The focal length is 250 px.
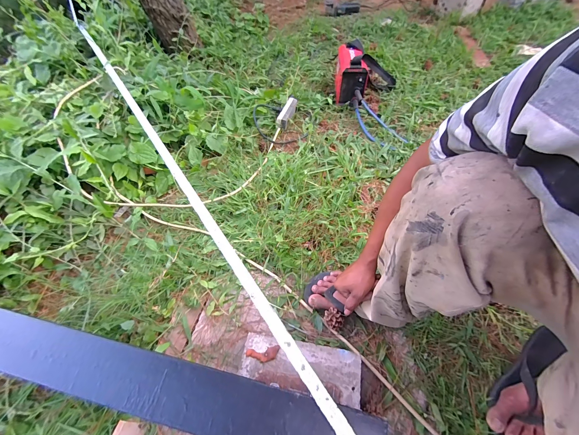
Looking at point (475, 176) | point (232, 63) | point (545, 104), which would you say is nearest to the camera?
point (545, 104)

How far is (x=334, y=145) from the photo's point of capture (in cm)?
98.1

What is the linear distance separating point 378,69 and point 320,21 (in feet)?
3.147

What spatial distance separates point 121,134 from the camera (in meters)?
0.954

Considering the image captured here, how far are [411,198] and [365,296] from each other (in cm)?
34.1

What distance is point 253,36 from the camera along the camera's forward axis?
67.23 inches

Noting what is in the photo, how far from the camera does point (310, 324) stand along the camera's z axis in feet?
2.030

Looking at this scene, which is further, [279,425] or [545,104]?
[279,425]

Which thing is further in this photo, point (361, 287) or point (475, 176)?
point (361, 287)

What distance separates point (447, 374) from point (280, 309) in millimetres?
399

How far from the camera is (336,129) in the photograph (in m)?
1.076

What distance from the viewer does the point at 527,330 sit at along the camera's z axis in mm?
582

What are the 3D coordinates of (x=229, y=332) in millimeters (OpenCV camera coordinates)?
(-147, 284, 613)

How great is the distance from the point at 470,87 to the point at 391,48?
517 millimetres

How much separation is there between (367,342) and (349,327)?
5.1 centimetres

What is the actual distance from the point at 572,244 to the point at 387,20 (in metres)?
2.052

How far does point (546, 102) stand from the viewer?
167 millimetres

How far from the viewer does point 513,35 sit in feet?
5.056

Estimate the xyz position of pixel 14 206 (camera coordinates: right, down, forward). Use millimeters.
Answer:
(-826, -32, 745)

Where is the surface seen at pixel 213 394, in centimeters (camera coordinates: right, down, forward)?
(-10.9, 25.6, 35.9)

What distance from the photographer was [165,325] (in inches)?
24.05

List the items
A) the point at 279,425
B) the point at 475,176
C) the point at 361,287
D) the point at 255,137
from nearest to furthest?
1. the point at 475,176
2. the point at 279,425
3. the point at 361,287
4. the point at 255,137
